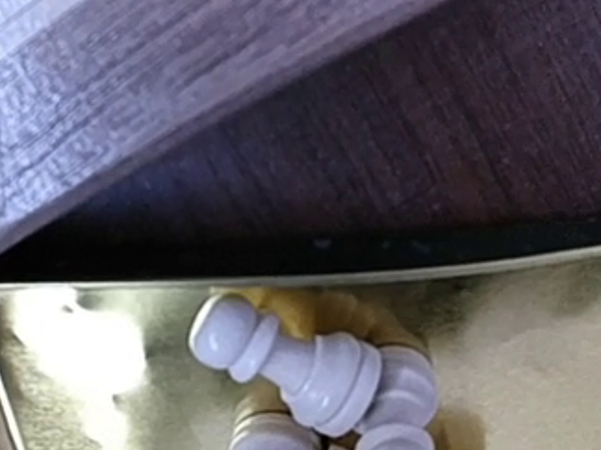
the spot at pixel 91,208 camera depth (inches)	3.8
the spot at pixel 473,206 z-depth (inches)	3.8
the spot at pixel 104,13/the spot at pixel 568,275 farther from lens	spot at pixel 568,275
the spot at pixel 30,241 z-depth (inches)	3.9
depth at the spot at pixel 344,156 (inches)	3.7
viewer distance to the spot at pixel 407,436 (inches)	3.5
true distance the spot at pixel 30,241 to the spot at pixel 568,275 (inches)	3.6
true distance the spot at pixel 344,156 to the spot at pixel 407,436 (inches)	1.7
